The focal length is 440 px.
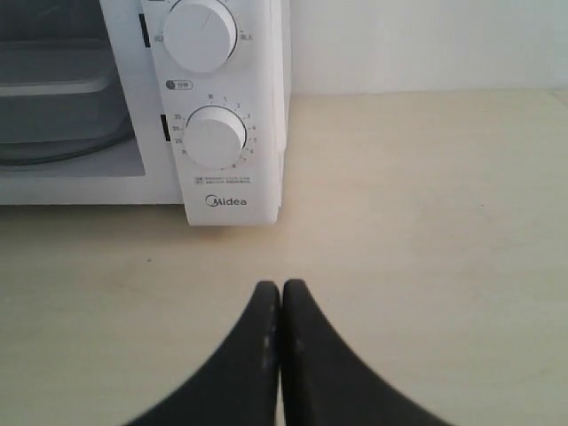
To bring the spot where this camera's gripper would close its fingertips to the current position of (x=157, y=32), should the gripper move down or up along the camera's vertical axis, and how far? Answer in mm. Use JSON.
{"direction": "up", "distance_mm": 140}

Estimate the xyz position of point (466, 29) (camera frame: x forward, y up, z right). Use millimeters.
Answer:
(610, 228, 254)

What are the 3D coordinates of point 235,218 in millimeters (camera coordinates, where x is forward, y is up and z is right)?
(389, -21, -42)

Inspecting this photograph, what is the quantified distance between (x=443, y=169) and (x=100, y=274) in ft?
1.23

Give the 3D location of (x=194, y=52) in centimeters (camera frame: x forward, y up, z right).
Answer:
(28.5, 9.2, -5.7)

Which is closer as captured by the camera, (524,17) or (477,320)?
(477,320)

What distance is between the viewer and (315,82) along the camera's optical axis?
0.67 meters

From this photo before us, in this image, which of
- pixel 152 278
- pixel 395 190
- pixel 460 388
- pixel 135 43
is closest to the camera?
pixel 460 388

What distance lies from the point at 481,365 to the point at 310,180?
0.26 meters

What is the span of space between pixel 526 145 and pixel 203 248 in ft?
1.33

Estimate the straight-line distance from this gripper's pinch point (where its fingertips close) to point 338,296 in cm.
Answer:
24.3

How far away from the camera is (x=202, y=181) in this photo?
0.37 m

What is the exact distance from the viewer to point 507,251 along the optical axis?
38.7 cm

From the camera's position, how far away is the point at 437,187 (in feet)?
1.54

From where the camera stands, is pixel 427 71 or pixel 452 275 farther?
pixel 427 71

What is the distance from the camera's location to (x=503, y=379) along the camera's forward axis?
0.29 metres

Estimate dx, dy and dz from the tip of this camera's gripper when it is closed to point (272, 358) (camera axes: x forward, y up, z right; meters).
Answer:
(-0.037, 0.001, -0.001)

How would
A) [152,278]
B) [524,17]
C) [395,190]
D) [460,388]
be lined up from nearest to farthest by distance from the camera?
[460,388]
[152,278]
[395,190]
[524,17]

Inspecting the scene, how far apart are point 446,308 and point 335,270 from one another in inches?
3.64

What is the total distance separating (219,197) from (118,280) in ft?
0.37

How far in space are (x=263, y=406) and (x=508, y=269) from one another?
0.36 m

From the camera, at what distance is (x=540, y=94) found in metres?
0.65

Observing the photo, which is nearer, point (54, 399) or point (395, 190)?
point (54, 399)

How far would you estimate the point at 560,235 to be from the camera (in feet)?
1.32

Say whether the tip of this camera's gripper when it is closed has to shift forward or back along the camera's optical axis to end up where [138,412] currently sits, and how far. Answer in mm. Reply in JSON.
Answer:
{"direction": "forward", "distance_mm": 164}

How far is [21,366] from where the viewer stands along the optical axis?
316 millimetres

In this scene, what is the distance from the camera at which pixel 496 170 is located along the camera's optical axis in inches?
19.40
